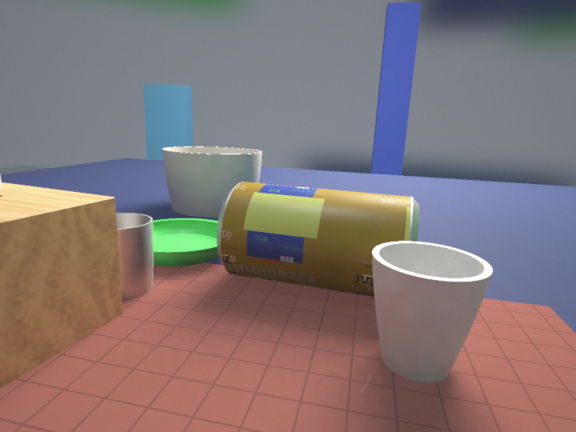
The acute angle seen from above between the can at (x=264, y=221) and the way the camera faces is 75°.
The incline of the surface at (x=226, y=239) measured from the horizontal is 88°.
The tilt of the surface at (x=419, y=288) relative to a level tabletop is 84°.
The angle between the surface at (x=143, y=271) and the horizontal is 87°.
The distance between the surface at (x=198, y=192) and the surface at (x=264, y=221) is 207 mm.
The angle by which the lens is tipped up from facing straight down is 76°.
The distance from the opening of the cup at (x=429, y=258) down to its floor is 46 mm.
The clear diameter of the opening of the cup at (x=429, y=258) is 44 mm.
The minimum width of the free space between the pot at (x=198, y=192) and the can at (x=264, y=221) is 131 mm.
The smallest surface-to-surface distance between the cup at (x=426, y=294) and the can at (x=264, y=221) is 15 mm.
